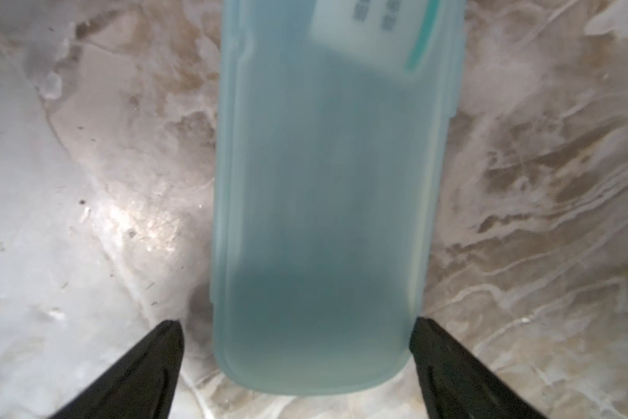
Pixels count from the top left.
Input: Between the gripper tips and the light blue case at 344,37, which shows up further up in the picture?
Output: the light blue case at 344,37
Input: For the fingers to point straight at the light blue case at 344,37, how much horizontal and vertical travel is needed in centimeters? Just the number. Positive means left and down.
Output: (-1.5, -9.0)
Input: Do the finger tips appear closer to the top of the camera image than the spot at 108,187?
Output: no
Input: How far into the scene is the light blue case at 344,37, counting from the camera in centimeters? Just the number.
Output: 9.3
